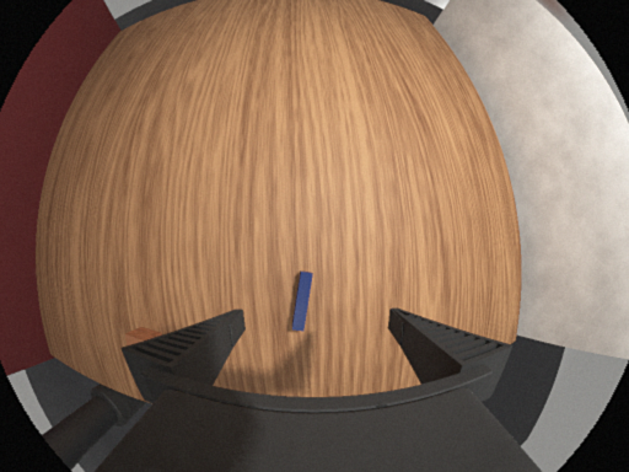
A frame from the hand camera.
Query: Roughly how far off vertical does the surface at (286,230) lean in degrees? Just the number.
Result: 90
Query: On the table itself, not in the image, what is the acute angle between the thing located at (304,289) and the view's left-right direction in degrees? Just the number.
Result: 81
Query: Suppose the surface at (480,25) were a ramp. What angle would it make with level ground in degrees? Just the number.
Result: 90
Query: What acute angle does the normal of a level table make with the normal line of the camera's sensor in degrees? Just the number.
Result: 9
